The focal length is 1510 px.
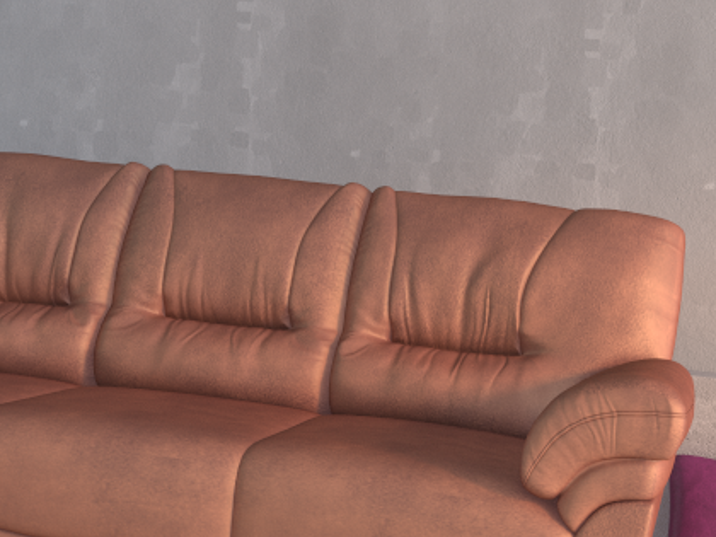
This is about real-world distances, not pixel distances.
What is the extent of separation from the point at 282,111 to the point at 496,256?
53.6 inches

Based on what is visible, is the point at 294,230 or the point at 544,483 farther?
the point at 294,230

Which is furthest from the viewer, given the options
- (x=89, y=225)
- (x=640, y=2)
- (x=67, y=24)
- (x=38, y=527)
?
(x=67, y=24)

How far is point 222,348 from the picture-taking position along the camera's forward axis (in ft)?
11.3

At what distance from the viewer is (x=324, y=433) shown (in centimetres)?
300

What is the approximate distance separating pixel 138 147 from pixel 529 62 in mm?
1221

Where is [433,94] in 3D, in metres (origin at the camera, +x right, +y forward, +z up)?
(0.23, 4.48, 0.51)

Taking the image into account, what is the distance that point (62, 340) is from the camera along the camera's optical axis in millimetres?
3529

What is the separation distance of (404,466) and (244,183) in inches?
43.9

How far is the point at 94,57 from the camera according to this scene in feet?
15.5

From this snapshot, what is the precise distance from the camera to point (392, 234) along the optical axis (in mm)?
3514

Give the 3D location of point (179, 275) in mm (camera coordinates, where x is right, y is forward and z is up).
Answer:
(-410, 3562, -17)

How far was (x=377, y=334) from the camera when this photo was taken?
3.46 metres

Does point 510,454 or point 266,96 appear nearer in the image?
point 510,454

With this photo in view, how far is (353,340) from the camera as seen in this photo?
3430 mm

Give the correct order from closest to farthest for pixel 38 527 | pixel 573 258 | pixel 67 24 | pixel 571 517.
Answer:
pixel 571 517
pixel 38 527
pixel 573 258
pixel 67 24

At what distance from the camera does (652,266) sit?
11.1ft

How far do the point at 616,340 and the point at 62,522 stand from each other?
125cm

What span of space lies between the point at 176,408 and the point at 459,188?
1.56m

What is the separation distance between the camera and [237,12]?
4.62 m

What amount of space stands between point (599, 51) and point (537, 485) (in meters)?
2.02

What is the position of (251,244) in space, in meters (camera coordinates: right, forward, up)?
(-0.24, 3.54, 0.05)

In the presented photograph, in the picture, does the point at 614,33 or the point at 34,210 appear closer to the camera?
the point at 34,210
